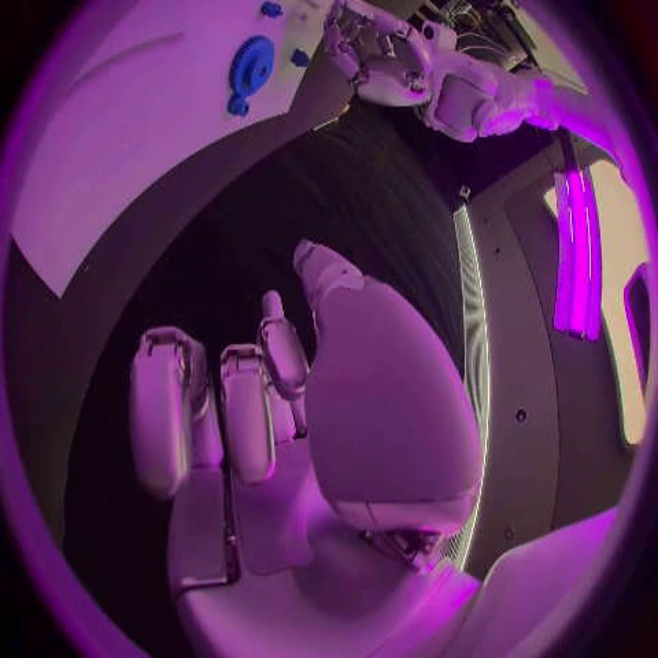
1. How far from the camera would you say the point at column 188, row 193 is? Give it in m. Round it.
Depth: 0.19 m.
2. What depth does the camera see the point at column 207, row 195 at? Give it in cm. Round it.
24 cm from the camera.
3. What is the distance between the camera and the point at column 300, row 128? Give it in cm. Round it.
The camera is 37 cm from the point at column 300, row 128.
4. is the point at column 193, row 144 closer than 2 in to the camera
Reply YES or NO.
NO
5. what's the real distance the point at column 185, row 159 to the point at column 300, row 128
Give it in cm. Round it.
Best guess: 36 cm.
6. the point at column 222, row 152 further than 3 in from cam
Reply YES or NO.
YES
